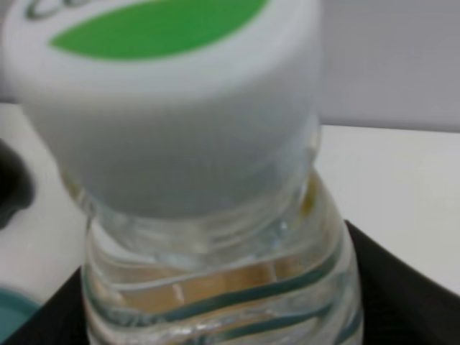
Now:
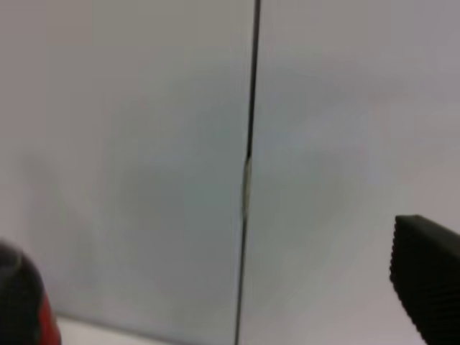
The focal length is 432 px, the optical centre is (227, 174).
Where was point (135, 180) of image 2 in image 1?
out of view
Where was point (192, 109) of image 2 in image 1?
out of view
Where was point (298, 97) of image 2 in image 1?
out of view
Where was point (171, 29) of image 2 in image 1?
out of view
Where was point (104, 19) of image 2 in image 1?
out of view
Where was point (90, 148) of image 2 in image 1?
out of view
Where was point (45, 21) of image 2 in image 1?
out of view
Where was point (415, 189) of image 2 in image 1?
out of view
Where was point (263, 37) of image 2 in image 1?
out of view
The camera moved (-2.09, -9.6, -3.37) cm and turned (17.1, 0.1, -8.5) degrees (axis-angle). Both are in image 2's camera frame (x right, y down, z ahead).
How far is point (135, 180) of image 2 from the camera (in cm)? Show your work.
In image 1: out of view, so can't triangulate
Estimated depth ~ 39.9 cm
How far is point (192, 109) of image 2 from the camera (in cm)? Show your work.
In image 1: out of view, so can't triangulate
Estimated depth ~ 34.8 cm
